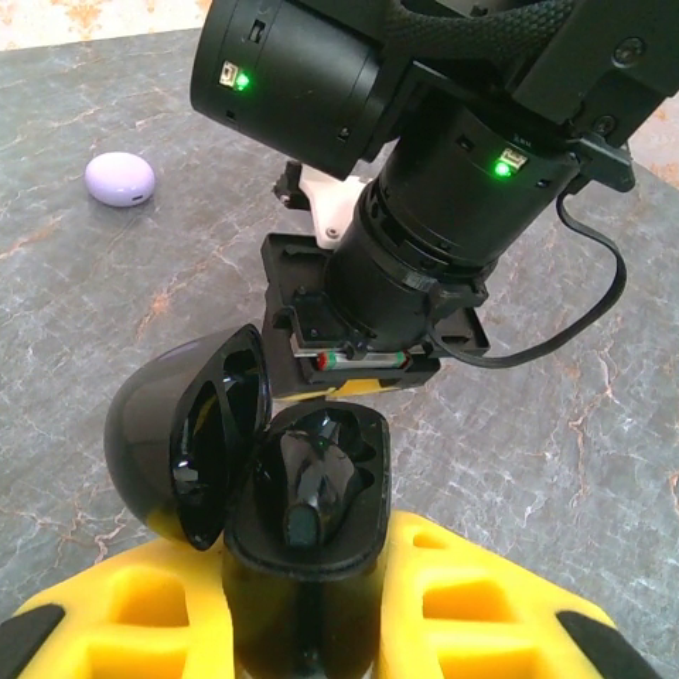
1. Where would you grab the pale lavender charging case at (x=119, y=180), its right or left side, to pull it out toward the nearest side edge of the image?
left
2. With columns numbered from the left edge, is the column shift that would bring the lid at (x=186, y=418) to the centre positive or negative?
positive
